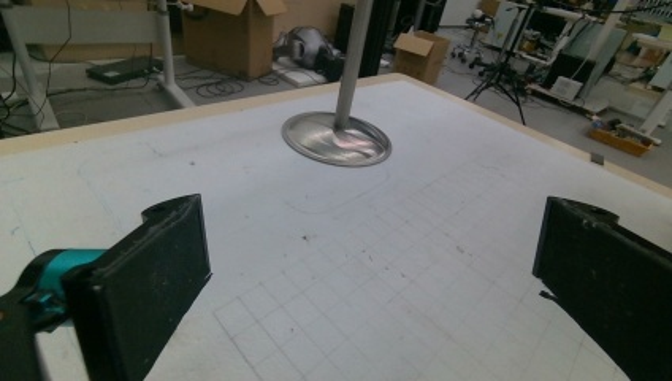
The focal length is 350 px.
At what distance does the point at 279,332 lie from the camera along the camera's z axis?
227 millimetres

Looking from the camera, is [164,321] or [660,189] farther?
[660,189]

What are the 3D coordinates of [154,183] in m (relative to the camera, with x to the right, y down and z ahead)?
(-0.173, -0.007, 0.327)

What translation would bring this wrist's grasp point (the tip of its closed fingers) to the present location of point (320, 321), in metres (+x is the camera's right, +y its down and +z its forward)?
(-0.020, 0.084, 0.126)

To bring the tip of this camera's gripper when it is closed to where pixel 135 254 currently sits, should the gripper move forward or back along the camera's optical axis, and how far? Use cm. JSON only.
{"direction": "back", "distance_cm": 5.5}

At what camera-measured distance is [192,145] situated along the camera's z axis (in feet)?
1.293

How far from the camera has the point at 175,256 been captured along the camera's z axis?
70 mm

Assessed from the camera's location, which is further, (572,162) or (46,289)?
(572,162)

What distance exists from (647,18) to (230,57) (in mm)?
3618

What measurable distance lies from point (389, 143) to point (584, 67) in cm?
351.8

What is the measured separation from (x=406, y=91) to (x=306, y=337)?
594 mm

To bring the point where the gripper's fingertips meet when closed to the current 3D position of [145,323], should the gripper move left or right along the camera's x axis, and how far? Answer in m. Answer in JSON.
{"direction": "left", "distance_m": 0.043}

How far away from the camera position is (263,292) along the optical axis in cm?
25.0

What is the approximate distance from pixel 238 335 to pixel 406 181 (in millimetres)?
265

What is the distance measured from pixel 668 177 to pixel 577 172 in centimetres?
248.7

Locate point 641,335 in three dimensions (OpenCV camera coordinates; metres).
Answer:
(0.056, 0.027, 0.063)

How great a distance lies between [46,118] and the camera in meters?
1.400

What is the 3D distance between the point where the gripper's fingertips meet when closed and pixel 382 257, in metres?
0.197

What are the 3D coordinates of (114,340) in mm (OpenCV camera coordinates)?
(-35, 23, 53)

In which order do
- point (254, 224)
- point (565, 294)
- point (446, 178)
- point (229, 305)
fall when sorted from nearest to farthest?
point (565, 294), point (229, 305), point (254, 224), point (446, 178)

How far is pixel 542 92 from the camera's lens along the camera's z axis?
3.226 m

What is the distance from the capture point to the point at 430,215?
0.366m

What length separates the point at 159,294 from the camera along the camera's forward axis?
65 mm

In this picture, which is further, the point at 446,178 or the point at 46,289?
the point at 446,178

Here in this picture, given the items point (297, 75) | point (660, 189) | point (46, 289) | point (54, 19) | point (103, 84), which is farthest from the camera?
point (297, 75)

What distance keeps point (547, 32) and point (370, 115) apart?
3883 mm

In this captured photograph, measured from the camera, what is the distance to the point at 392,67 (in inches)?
118.40
